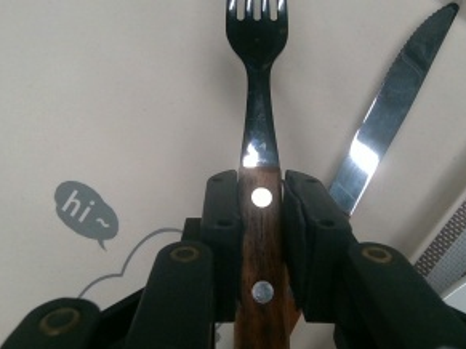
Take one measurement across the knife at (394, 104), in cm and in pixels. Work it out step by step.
Actual span ≈ 1.4 cm
Edges: (377, 96), (407, 111)
Span in the image = √((407 - 377)² + (111 - 96)²) = 34 px
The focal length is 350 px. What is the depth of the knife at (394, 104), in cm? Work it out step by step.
Distance from the camera = focal length · actual span / span in the image = 350 · 1.4 / 34 = 14.4 cm
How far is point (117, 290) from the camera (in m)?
0.143
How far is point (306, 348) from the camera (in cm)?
13.7
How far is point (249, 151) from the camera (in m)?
0.097
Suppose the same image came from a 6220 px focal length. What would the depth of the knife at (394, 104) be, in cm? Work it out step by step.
Distance from the camera = focal length · actual span / span in the image = 6220 · 1.4 / 34 = 256.1 cm
